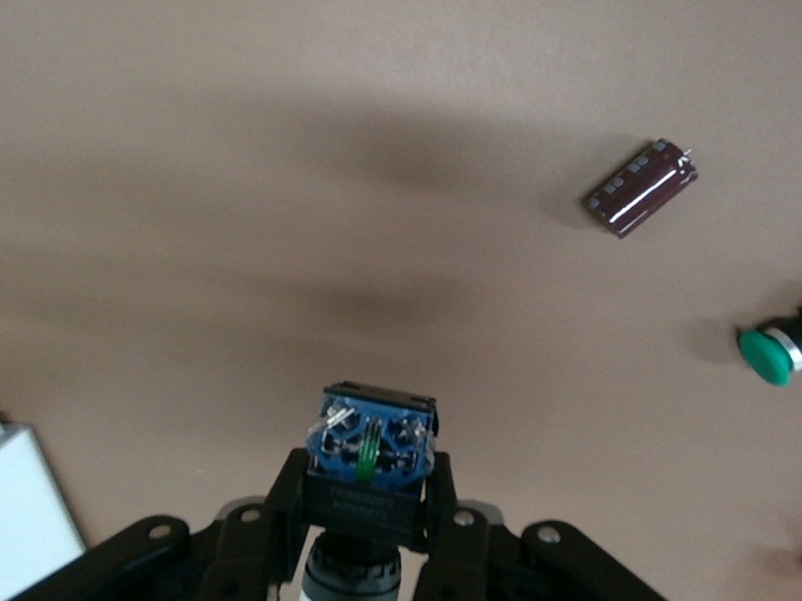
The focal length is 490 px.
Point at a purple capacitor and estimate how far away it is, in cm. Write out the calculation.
Position in the image: (639, 188)
Edges: (622, 164), (658, 209)
Span in the image = sqrt((658 - 622)^2 + (209 - 164)^2) = 58 px
Physical span: about 3.2 cm
Distance = focal length * physical span / span in the image = 490 * 3.2 / 58 = 27.0 cm
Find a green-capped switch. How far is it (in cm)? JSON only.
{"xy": [767, 354], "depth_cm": 29.8}
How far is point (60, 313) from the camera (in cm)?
34.5
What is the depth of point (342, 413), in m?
0.142
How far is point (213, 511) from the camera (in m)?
0.412
